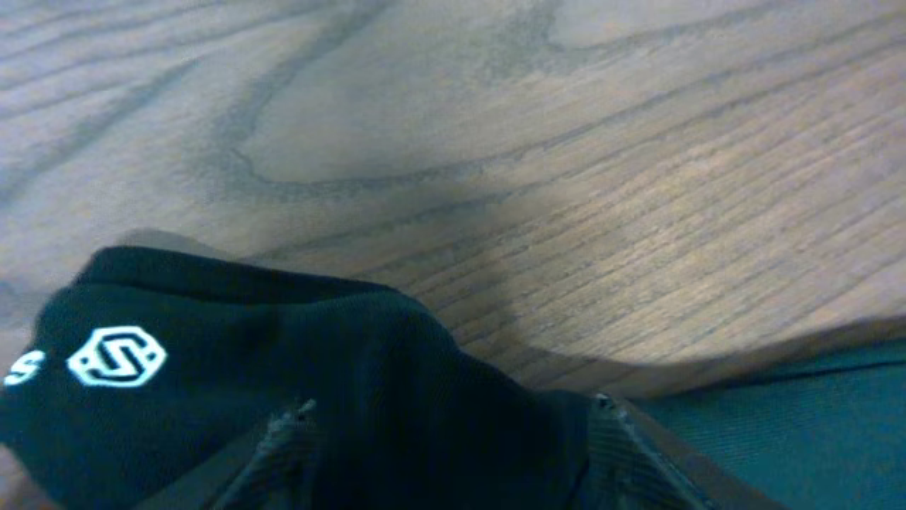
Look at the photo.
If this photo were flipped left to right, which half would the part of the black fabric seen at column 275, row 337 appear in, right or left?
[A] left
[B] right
B

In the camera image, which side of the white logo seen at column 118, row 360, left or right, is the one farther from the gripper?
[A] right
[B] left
B

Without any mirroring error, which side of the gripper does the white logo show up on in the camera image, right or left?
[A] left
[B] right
A

